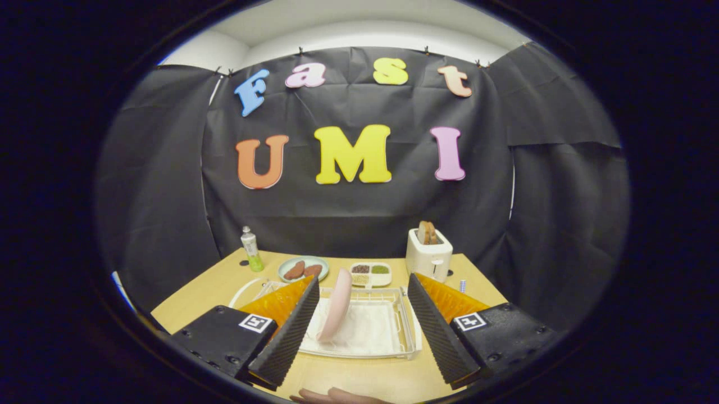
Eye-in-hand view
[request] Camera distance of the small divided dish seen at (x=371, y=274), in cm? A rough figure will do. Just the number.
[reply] 62
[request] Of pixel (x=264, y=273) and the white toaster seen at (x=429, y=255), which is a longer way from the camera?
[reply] pixel (x=264, y=273)
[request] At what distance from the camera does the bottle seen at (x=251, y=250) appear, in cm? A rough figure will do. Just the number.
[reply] 57
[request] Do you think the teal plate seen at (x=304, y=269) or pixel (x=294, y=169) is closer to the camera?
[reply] teal plate seen at (x=304, y=269)
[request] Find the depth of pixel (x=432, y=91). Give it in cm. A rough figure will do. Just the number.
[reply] 74
